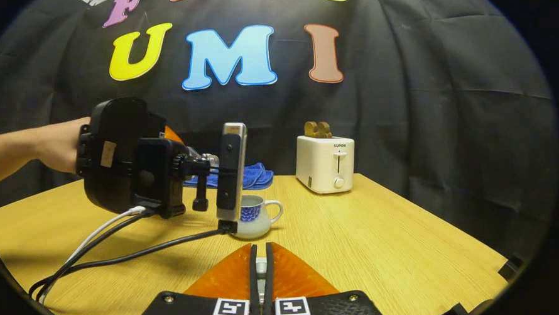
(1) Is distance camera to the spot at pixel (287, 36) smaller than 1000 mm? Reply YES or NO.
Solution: YES
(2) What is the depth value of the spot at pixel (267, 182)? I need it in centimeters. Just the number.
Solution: 61.5
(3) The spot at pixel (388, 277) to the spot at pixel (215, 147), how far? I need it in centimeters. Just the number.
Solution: 67.0
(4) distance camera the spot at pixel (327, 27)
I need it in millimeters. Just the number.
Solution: 663
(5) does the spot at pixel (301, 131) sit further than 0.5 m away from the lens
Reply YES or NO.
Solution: YES
